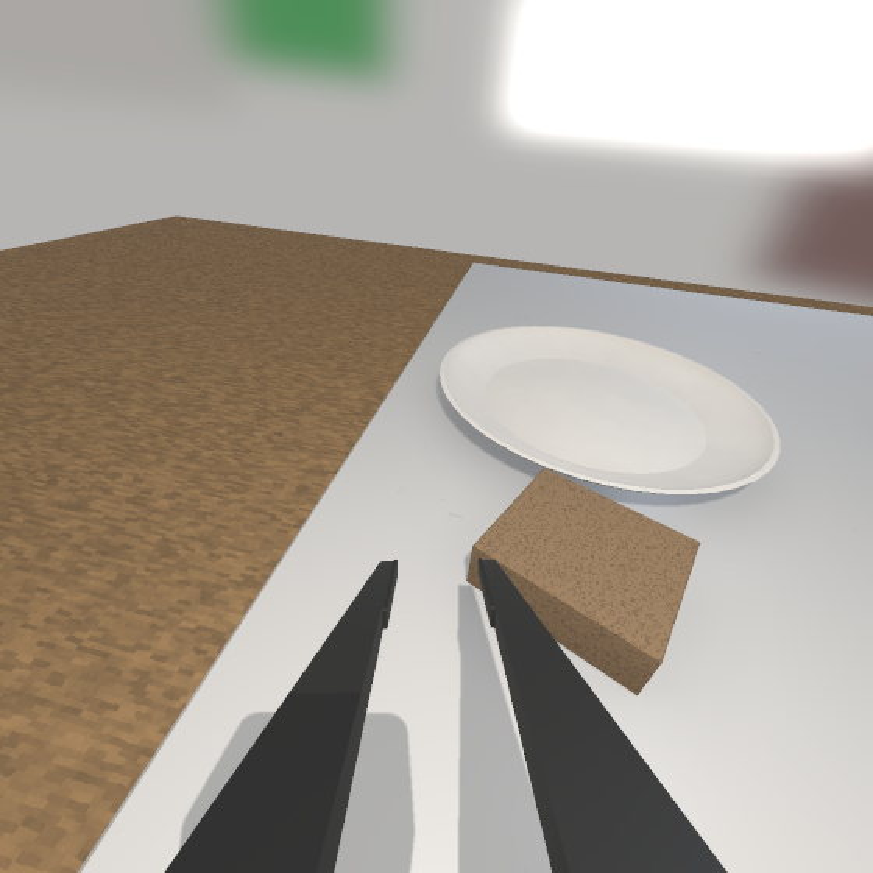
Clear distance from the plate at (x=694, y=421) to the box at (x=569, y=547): 0.2 inches
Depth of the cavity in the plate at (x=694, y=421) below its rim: 0.7 inches
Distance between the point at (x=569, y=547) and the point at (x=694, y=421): 8.2 inches
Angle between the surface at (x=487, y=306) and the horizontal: 0°
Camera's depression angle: 35°
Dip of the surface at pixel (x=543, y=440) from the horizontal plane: 1°
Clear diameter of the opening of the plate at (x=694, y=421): 9.4 inches
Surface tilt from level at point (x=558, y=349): 22°
